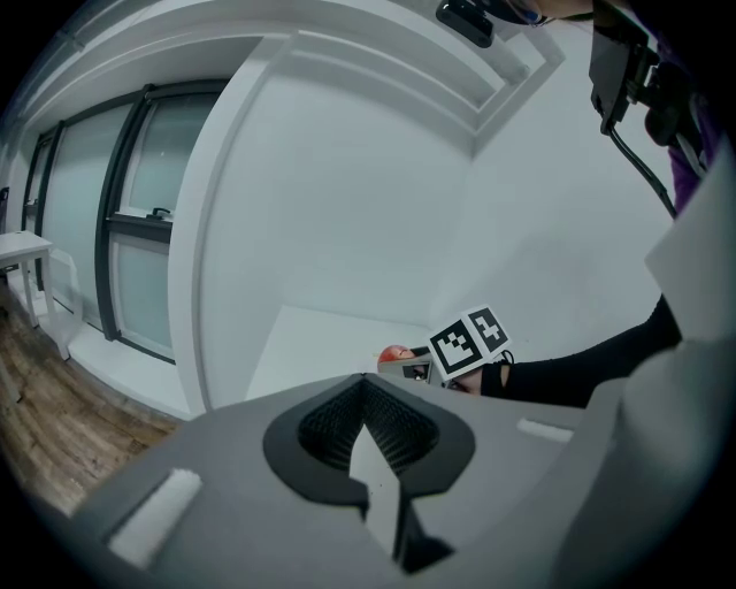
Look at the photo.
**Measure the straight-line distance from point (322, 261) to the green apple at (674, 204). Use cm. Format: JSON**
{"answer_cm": null}

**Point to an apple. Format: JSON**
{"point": [393, 353]}

